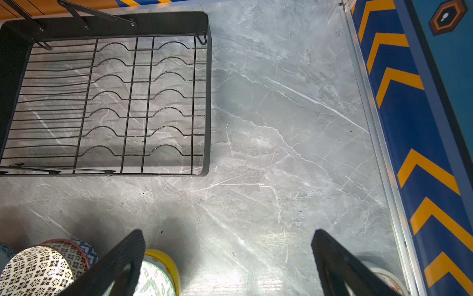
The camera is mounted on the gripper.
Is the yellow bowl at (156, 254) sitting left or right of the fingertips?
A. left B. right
A
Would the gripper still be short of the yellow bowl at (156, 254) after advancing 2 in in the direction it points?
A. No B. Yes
B
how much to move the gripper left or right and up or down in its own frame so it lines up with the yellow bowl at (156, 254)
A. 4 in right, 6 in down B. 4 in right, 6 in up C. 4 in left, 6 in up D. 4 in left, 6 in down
D
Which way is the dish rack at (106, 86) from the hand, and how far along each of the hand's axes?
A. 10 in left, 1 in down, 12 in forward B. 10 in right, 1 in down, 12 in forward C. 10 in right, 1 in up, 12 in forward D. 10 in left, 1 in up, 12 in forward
D
